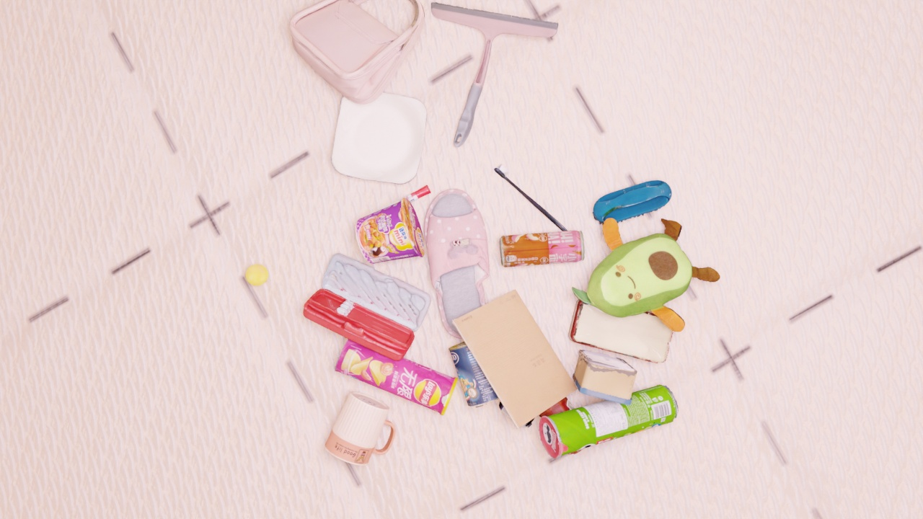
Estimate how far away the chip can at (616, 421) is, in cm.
113.0
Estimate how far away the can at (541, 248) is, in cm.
118.7
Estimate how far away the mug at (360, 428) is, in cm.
118.5
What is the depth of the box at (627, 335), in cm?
116.9
